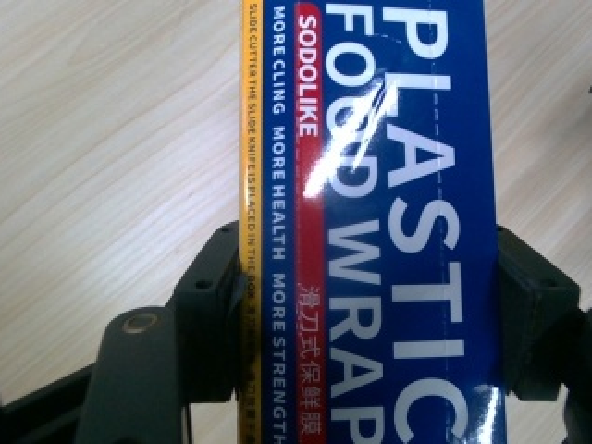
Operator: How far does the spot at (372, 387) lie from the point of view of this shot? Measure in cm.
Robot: around 7.7 cm
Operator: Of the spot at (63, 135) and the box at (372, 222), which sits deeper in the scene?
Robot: the spot at (63, 135)
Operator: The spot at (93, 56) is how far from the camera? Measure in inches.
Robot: around 10.0 in
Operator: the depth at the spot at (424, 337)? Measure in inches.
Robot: around 3.0 in
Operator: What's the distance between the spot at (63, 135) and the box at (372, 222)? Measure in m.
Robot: around 0.235 m
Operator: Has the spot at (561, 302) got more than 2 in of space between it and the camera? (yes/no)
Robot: yes
